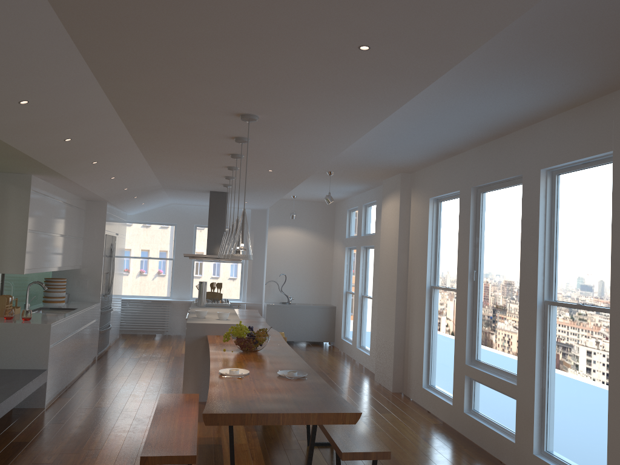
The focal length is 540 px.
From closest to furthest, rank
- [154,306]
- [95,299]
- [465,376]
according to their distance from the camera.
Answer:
[465,376]
[95,299]
[154,306]

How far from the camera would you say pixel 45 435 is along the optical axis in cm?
446

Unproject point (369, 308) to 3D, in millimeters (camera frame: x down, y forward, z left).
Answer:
(1174, 8297, -922)

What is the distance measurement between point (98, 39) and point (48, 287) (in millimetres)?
5264

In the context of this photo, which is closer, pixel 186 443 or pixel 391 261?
pixel 186 443

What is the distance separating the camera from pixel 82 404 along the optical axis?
5.41 meters

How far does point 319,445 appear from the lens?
4524 millimetres

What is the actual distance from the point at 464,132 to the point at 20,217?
4.26 m

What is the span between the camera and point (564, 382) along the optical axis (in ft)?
12.4

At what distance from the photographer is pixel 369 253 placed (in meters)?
8.63

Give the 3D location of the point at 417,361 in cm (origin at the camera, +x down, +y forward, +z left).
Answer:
(149, 617, -123)

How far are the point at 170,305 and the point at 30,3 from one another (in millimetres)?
8650

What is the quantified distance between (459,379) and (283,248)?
5.63 meters

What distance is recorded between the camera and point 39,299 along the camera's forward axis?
23.3ft

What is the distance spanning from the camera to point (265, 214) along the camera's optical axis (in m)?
10.7

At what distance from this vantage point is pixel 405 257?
6.67 metres

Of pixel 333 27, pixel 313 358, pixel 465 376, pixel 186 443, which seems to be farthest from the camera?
pixel 313 358

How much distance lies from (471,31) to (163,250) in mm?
9138

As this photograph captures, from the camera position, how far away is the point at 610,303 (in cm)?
347

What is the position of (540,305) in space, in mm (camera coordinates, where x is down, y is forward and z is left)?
(548, 4036, -1732)

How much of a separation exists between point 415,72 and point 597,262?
1.93m

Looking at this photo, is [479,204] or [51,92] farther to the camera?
[479,204]

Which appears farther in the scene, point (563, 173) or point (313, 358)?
point (313, 358)
